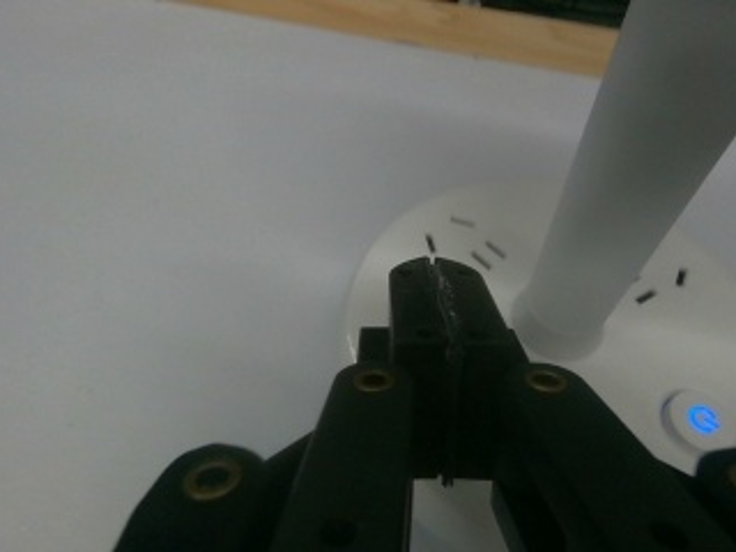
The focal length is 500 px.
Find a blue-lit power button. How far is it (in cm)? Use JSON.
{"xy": [698, 419], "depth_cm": 12.1}
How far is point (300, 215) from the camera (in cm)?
20.2
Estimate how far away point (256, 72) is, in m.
0.26
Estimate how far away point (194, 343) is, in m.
0.17
